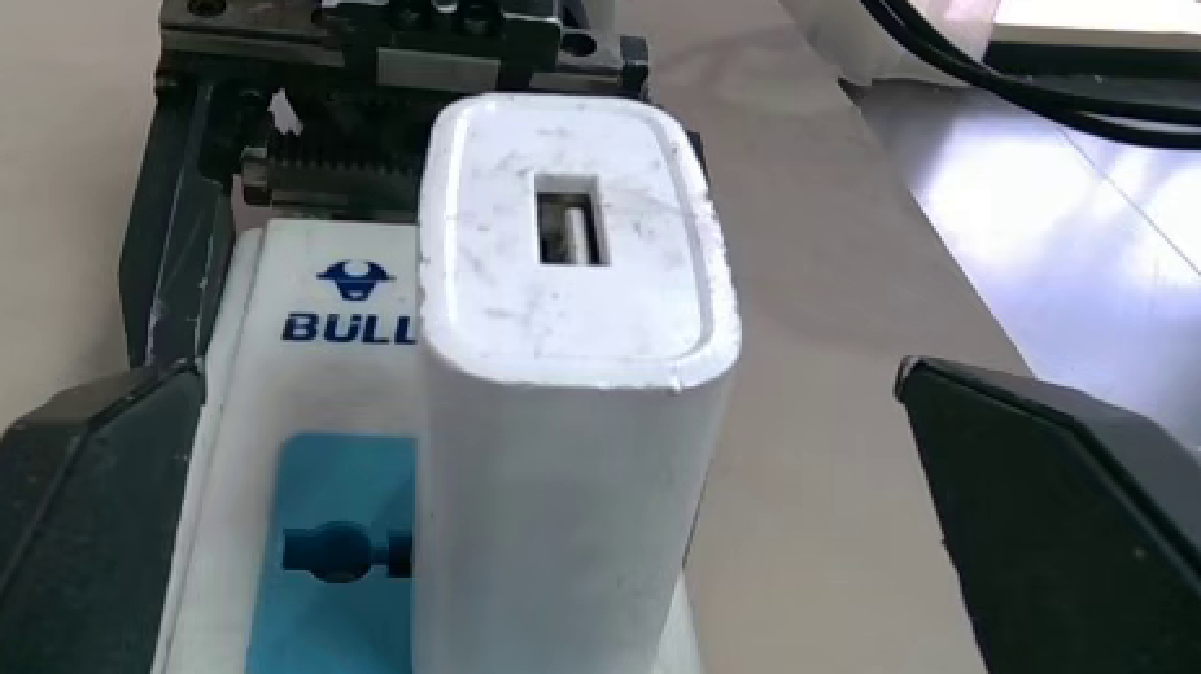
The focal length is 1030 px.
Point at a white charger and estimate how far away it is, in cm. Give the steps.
Pixel: (574, 405)
Opposite edges: (427, 411), (720, 417)
Apparent span = √((720 − 427)² + (417 − 411)²) = 293 px
Actual span ≈ 2.5 cm
Depth = focal length × actual span ÷ apparent span = 1030 × 2.5 ÷ 293 = 8.8 cm
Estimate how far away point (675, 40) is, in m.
0.299
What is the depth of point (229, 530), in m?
0.123
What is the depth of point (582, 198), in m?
0.101
